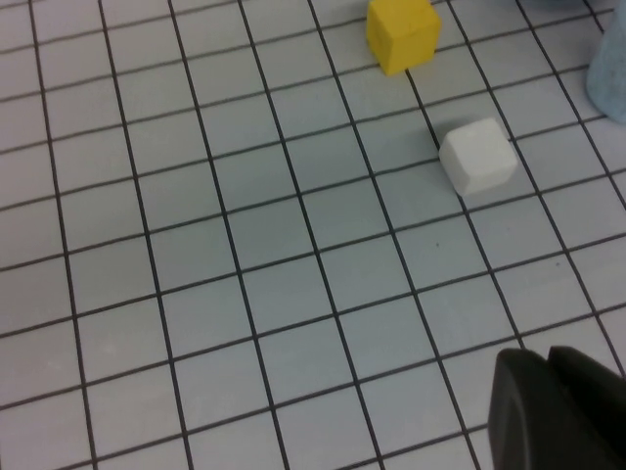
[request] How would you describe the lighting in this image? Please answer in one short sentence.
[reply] The lighting is fairly soft and even, and the surface is clearly visible.
[request] Is the yellow block at [401, 33] nearer than 0.6 metres to the camera or not?
[reply] yes
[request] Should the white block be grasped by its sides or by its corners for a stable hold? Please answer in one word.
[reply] Sides
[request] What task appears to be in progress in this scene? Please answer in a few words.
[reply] Apparently tabletop block manipulation
[request] How far does the spot at [85, 68] lie from the point of view of this shot? Answer in a sentence.
[reply] In camera coordinates, the spot at [85, 68] has a depth of 0.456 metres.
[request] How far off is the spot at [346, 174] from whoever took this picture? Answer in a sentence.
[reply] In this image, the depth of the spot at [346, 174] is roughly 0.420 metres.
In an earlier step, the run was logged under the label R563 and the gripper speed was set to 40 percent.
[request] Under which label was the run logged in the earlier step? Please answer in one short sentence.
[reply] The run was logged under the label R563.
